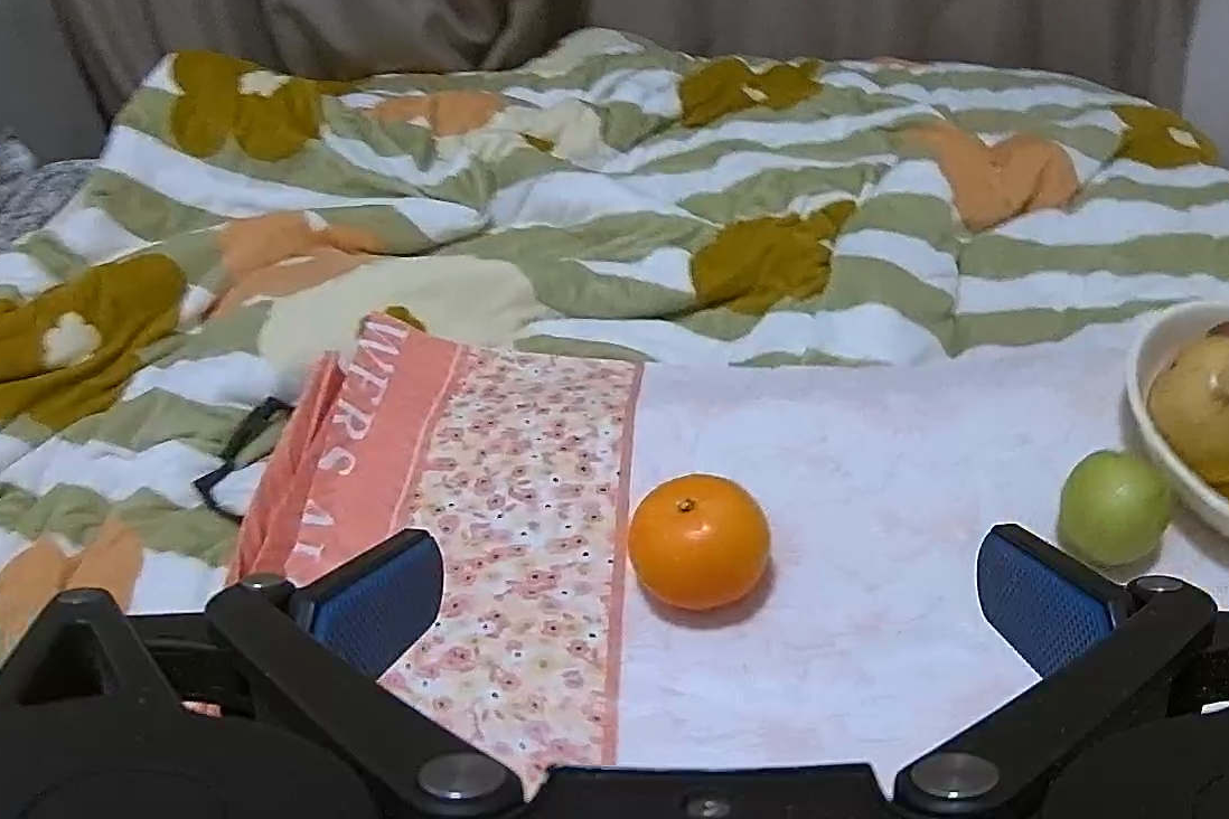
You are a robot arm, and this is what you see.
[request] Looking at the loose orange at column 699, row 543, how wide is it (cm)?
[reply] approximately 5.9 cm
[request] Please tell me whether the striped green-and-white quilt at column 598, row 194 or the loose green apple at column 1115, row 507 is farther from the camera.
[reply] the striped green-and-white quilt
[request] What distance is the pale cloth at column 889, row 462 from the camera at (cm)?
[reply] approximately 41.1 cm
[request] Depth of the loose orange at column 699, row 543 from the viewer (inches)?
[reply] approximately 12.9 in
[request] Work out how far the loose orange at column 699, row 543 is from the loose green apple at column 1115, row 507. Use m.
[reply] approximately 0.181 m
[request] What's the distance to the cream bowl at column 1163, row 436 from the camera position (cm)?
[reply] approximately 36.7 cm
